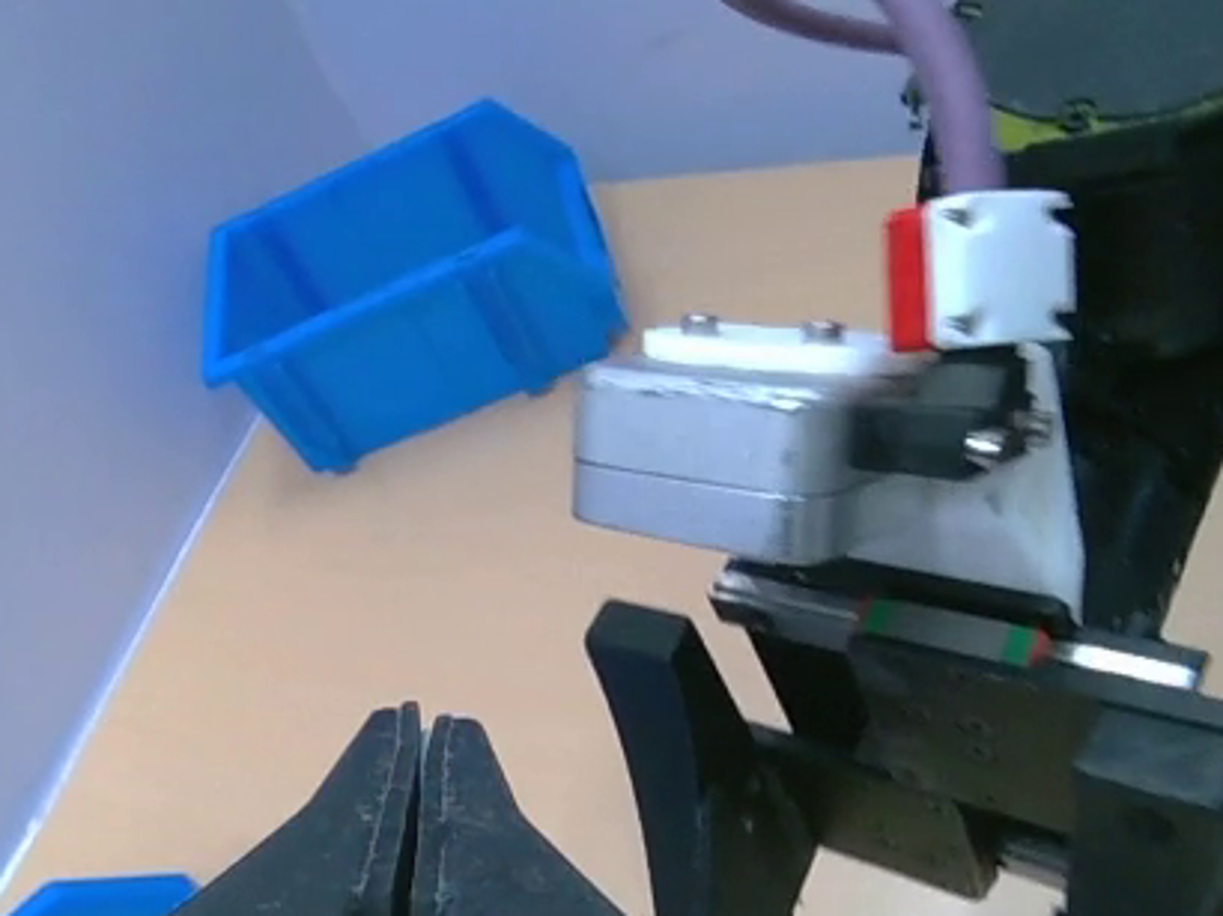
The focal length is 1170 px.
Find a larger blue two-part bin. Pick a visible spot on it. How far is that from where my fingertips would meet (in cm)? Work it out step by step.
Where the fingertips would meet: pixel (428, 734), depth: about 14.9 cm
Larger blue two-part bin: pixel (436, 278), depth: about 63.8 cm
Ahead = object depth - fingertip depth = 63.8 - 14.9 = 48.9 cm
Right of the fingertips: about -1.4 cm
Down from the fingertips: about -19.6 cm
Distance = sqrt(ahead^2 + right^2 + down^2) = sqrt(48.9^2 + (-1.4)^2 + (-19.6)^2) = 52.7 cm
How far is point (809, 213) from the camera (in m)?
0.713
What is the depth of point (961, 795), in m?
0.216
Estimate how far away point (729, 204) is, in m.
0.749
